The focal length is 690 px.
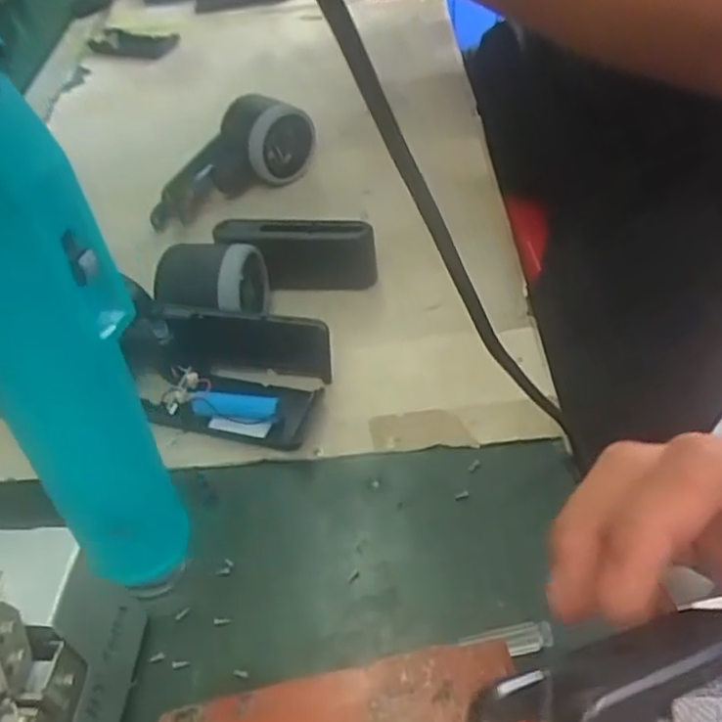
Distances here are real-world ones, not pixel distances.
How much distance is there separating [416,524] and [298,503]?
0.061m

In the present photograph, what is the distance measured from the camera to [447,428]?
37.0 centimetres

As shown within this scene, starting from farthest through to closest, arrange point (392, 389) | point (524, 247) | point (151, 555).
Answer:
1. point (524, 247)
2. point (392, 389)
3. point (151, 555)

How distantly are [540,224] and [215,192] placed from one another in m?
0.460

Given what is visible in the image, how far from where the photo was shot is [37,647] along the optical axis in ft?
0.775

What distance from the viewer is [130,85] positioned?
713 mm

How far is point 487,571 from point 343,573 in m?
0.066

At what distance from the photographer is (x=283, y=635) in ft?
0.999

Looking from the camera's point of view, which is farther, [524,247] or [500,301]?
[524,247]

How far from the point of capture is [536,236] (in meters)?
0.856

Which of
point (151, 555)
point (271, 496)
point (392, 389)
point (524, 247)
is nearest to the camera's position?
point (151, 555)

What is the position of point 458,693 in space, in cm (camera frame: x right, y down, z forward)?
(3.4, 11.7, 24.2)

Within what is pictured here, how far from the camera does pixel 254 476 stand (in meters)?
0.366

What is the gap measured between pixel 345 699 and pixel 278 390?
18.1 centimetres

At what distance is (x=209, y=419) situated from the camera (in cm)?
38.3

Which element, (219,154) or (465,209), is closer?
(465,209)

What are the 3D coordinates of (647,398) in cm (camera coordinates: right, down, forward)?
(23.2, 3.1, 56.1)

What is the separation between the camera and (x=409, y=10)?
27.19 inches

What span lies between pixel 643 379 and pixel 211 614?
15.82 inches

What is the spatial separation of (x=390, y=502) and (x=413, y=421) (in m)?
0.051

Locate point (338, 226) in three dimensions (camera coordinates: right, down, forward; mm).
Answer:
(-14, -84, 433)

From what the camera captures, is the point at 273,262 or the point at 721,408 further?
the point at 721,408

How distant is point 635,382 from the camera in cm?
56.5
